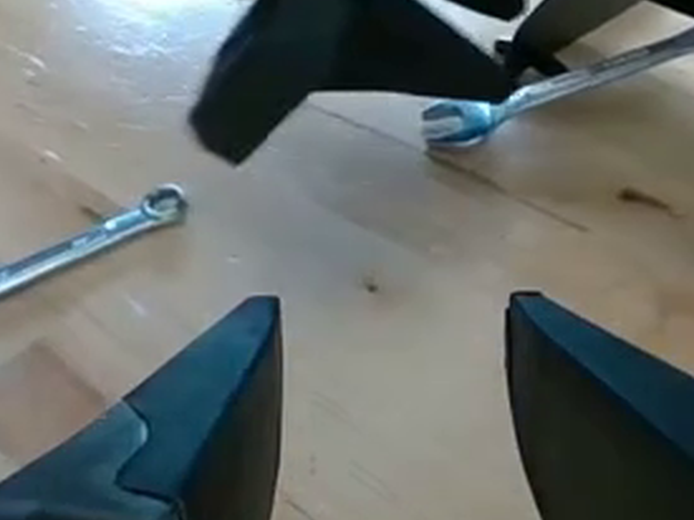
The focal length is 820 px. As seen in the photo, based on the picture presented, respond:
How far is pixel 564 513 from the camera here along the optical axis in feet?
0.29

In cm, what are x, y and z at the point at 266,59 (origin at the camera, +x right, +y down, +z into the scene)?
(-2.1, -5.1, 20.5)

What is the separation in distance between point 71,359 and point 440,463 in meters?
0.11

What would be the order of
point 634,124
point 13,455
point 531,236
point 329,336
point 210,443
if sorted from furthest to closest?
point 634,124 → point 531,236 → point 329,336 → point 13,455 → point 210,443

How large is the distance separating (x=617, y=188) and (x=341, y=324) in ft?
0.38

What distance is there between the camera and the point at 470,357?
0.805 feet

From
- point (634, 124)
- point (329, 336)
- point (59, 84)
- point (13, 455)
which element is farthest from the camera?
point (59, 84)

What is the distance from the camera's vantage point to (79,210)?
297mm

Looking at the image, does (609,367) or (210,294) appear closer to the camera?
(609,367)

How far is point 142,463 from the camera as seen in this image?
65mm

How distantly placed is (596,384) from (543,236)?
0.677 feet

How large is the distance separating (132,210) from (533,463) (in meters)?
0.22

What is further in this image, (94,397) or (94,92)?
(94,92)

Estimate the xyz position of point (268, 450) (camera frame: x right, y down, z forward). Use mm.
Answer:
(-9, 21, 94)

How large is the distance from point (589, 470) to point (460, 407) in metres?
0.15

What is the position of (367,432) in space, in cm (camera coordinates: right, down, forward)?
(0.5, 4.7, 22.9)

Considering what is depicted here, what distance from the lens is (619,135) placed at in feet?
1.04

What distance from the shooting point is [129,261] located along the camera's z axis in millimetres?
277

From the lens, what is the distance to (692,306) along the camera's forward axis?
0.26 m

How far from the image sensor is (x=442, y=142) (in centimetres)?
31.7

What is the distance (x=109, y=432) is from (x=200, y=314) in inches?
7.58

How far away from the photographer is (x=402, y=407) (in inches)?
9.22

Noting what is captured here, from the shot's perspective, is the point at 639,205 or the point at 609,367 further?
the point at 639,205
